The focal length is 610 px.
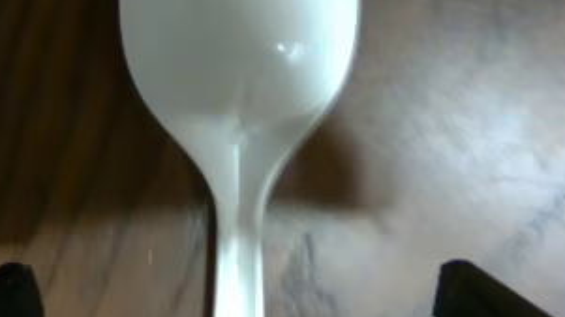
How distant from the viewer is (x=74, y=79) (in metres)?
0.098

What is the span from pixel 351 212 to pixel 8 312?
6.1cm

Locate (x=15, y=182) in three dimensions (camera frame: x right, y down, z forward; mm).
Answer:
(-47, 4, 104)

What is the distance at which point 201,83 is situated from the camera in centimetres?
10.0

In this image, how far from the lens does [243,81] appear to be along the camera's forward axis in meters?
0.101

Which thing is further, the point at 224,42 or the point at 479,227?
the point at 479,227

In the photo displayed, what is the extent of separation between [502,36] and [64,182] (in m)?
0.080

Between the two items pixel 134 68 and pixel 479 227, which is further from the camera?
pixel 479 227

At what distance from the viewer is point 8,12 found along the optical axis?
0.302 ft

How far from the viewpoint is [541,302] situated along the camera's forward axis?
0.132 meters

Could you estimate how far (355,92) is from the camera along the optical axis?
4.22 inches

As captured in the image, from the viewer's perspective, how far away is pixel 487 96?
0.111m

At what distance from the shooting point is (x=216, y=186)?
0.109 metres

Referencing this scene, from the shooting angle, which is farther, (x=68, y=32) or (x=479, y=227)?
(x=479, y=227)

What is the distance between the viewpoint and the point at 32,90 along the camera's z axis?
0.321 ft

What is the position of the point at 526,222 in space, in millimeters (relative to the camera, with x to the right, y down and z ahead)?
(46, 12, 123)

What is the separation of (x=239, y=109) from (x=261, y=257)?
3.1cm

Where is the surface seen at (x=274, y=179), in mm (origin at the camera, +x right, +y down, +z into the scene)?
(-2, 3, 111)
